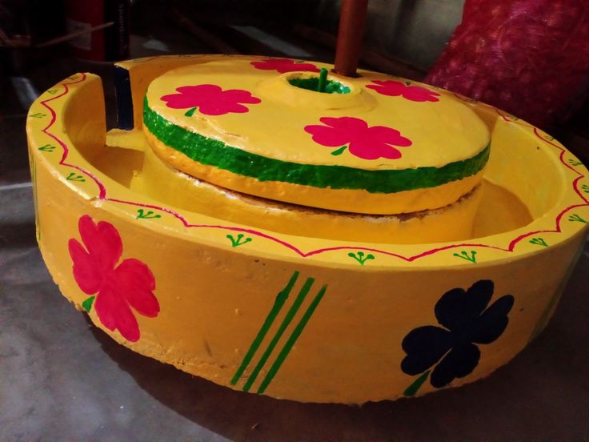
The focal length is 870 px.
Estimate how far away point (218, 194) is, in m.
0.86
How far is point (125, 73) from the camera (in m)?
1.11
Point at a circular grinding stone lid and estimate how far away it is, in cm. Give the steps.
Position in the image: (316, 136)
Endpoints: (146, 110), (486, 158)
Size in the image = √((486 - 146)² + (158 - 110)²) = 343 px
Physical size ≈ 35.0 cm
Distance = focal length · physical size / size in the image = 870 · 35.0 / 343 = 88.8 cm
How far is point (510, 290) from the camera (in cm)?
79.1
